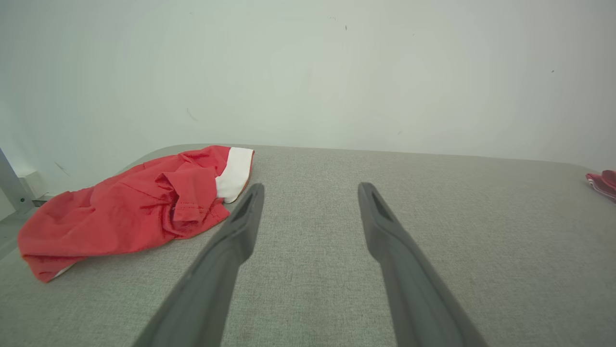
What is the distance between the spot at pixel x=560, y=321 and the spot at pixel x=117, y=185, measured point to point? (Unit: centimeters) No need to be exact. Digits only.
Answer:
45
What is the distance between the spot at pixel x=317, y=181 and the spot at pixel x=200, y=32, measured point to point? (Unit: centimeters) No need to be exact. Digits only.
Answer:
49
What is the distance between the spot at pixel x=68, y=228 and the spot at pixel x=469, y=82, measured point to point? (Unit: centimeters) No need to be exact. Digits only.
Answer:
83
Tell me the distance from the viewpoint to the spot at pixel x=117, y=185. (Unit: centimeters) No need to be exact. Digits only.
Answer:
24
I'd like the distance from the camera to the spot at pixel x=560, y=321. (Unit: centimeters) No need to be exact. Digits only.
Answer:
20
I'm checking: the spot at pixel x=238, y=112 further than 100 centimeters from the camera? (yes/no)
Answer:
no
